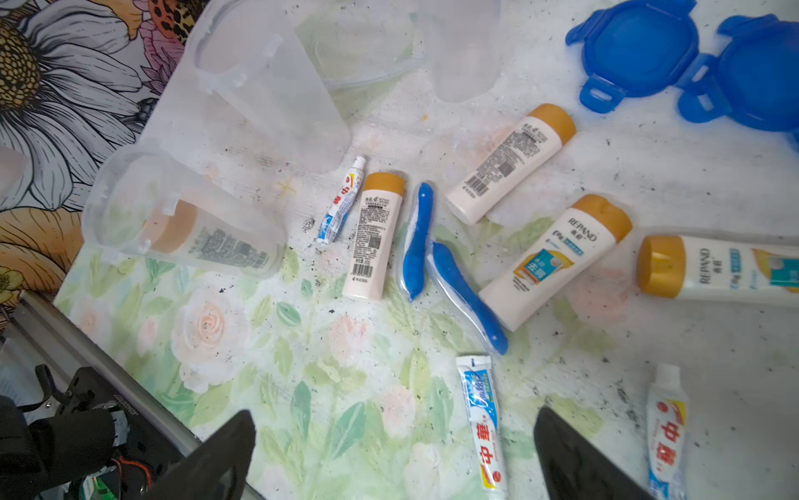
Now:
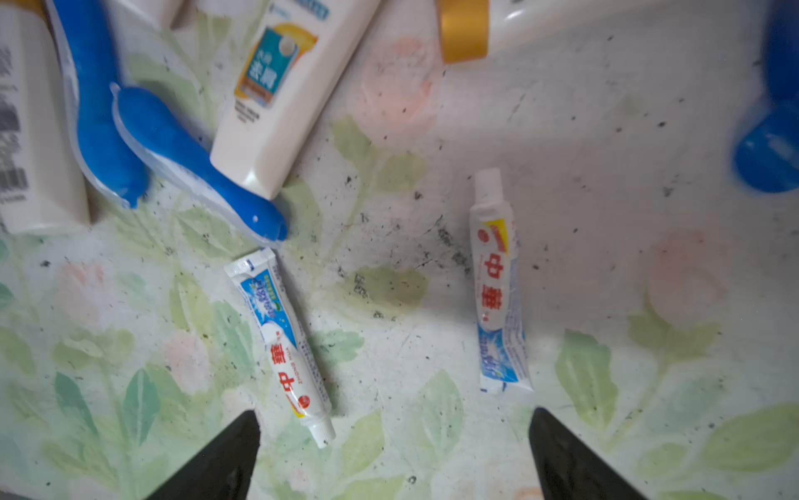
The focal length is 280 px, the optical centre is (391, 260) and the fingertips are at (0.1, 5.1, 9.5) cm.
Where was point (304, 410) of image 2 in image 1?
[495, 483]
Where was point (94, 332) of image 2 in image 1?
[341, 364]
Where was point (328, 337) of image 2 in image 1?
[513, 434]
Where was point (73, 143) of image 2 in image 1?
[398, 261]
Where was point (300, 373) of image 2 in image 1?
[497, 453]
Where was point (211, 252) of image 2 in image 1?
[444, 343]
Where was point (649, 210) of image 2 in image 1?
out of view
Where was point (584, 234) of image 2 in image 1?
[743, 436]
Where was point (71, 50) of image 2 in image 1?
[416, 219]
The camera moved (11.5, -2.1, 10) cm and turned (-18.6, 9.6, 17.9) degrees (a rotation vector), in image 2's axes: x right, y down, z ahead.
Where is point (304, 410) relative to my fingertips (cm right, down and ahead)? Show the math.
Same point in image 1: (495, 483)
Lens distortion: small
With the camera's turn undone = (495, 483) rotated by (18.6, -9.6, -17.9) degrees = (471, 329)
Disparity in x = 471 − 304 = 167 px
Pixels from centre = 471 − 391 = 80 px
Depth = (focal length × move right − pixels from centre × move ahead) ÷ disparity = (280 × 11.5 − 80 × 10) ÷ 167 = (3220 − 800) ÷ 167 = 2420 ÷ 167 = 14.5 cm
Right of the camera ≈ -4.5 cm
Down from the camera ≈ 7.2 cm
Offset = (right, down, depth) − fingertips = (-4.5, 7.2, 14.5) − (0.1, 5.1, 9.5) = (-4.6, 2.1, 5.0) cm
Would the fingertips close on that exact spot? no
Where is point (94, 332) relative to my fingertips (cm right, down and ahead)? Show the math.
Same point in image 1: (341, 364)
Lens distortion: small
With the camera's turn undone = (341, 364) rotated by (18.6, -9.6, -17.9) degrees = (316, 289)
Disparity in x = 316 − 94 = 222 px
Pixels from centre = 316 − 391 = -75 px
Depth = (focal length × move right − pixels from centre × move ahead) ÷ disparity = (280 × 11.5 − (-75) × 10) ÷ 222 = (3220 − (-750)) ÷ 222 = 3970 ÷ 222 = 17.9 cm
Right of the camera ≈ -19.1 cm
Down from the camera ≈ 4.2 cm
Offset = (right, down, depth) − fingertips = (-19.1, 4.2, 17.9) − (0.1, 5.1, 9.5) = (-19.2, -0.9, 8.4) cm
Would the fingertips close on that exact spot? no
